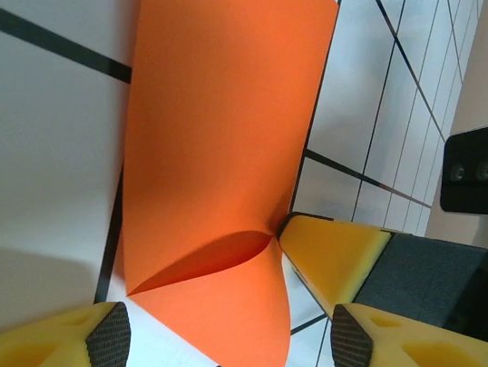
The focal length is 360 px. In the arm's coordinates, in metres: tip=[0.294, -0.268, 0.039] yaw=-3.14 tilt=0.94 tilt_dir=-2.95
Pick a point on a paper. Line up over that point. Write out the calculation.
Paper: at (218, 132)
Going straight down, the gripper lands at: (158, 284)
Offset right in the image ≈ 0.027 m
Offset up in the image ≈ 0.044 m
Image right, in the arm's axes = (cos(yaw), sin(yaw)) = (cos(-3.14), sin(-3.14)) = (-1.000, -0.002)
Image up, in the arm's axes = (-sin(yaw), cos(yaw)) = (0.002, -1.000)
Move = offset right × image right + offset up × image up = 0.027 × (-1.000, -0.002) + 0.044 × (0.002, -1.000) = (-0.027, -0.044) m
New position = tip + move = (0.294, -0.268) + (-0.027, -0.044) = (0.267, -0.312) m
Distance to move = √((-0.027)² + (-0.044)²) = 0.052 m
Already lined up (within 0.02 m)? 0.052 ≥ 0.02, so no
